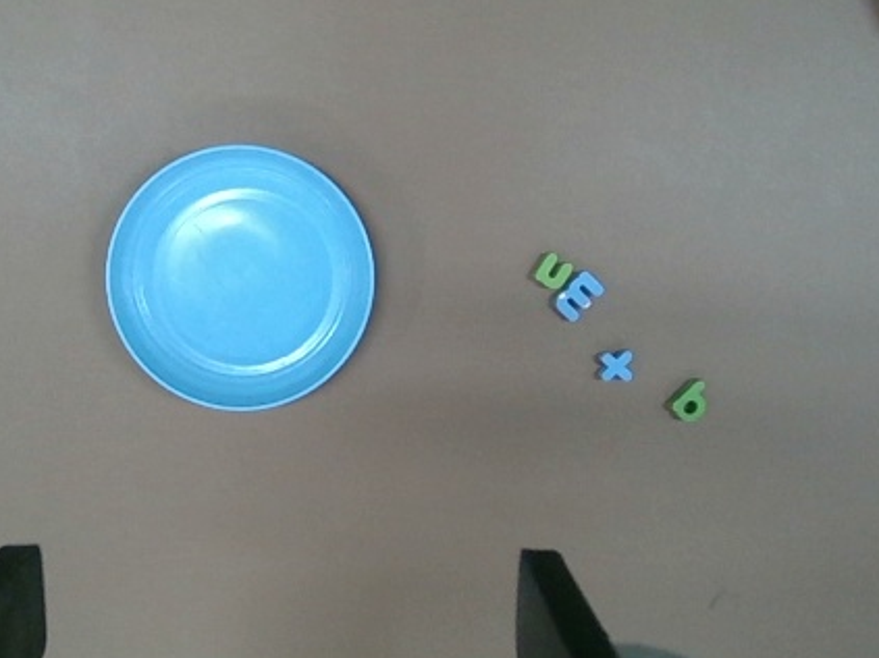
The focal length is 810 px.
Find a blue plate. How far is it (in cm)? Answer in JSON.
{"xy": [237, 256], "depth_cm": 61.9}
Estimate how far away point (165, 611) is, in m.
0.66
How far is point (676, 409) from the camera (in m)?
0.65
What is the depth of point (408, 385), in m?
0.64
